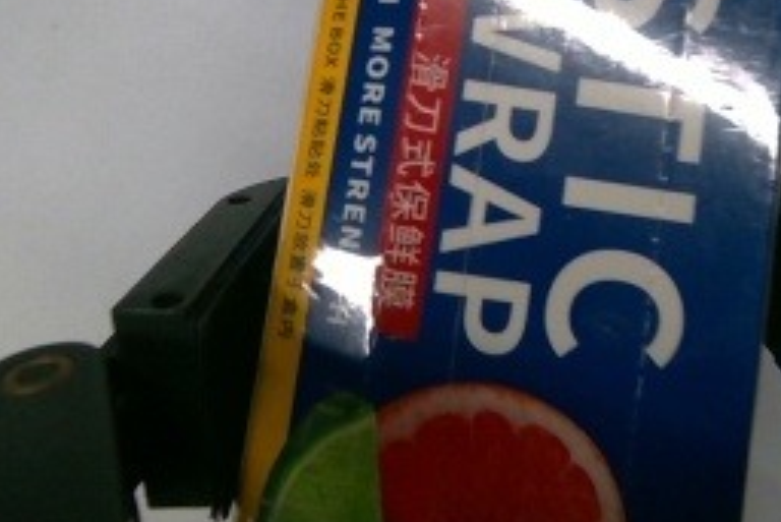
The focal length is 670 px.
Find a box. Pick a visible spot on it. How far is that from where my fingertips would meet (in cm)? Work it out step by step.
Where the fingertips would meet: pixel (524, 209), depth: about 11.2 cm
Box: pixel (514, 315), depth: about 6.7 cm
Forward = object depth - fingertip depth = 6.7 - 11.2 = -4.5 cm
Right of the fingertips: about -0.5 cm
Down from the fingertips: about 0.8 cm
Distance = sqrt(forward^2 + right^2 + down^2) = sqrt((-4.5)^2 + (-0.5)^2 + 0.8^2) = 4.6 cm
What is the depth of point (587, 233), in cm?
6.8
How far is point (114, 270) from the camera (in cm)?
12.5
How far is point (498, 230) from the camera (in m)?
0.068
